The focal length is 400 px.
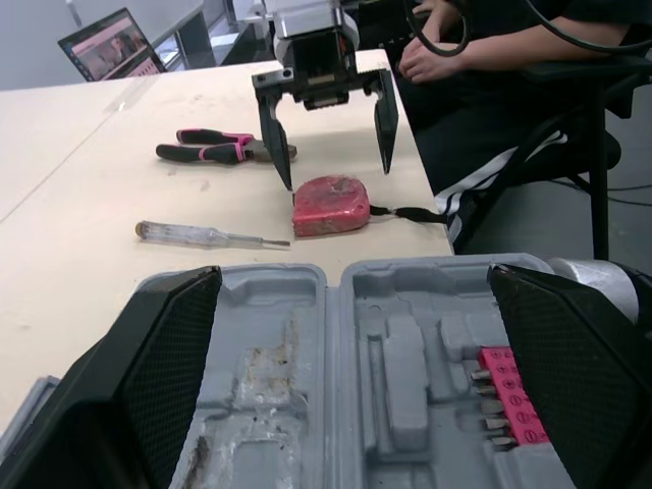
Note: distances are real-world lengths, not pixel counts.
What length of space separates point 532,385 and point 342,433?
10.4 centimetres

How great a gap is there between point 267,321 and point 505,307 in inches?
6.05

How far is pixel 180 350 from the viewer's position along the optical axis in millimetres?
74

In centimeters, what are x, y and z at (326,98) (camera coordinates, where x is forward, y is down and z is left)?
(30.7, -11.7, -0.4)

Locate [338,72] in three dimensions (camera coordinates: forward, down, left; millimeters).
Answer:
(282, -126, -13)

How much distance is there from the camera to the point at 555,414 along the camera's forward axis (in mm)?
76

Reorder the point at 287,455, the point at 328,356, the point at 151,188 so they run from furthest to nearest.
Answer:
the point at 151,188 → the point at 328,356 → the point at 287,455

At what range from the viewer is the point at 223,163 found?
0.397 metres

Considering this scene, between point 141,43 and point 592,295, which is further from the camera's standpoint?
point 141,43

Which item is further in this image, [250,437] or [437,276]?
[437,276]

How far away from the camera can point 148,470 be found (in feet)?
0.208

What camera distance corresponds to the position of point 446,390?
0.181 meters

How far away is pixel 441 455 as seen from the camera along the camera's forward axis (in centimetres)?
16.2

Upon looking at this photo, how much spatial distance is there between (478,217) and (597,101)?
313mm

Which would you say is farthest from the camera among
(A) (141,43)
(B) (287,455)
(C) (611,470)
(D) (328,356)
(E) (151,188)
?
(A) (141,43)

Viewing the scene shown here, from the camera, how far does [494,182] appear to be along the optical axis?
0.849 meters

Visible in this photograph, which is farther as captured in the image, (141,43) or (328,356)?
(141,43)

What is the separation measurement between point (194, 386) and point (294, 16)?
0.821 ft

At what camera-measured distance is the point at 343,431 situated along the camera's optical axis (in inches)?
6.67

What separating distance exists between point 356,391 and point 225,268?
0.388 feet

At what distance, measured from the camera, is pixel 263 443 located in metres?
0.174

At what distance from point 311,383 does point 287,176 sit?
0.169 m

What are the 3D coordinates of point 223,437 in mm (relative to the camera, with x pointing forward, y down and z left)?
(177, 83, 43)
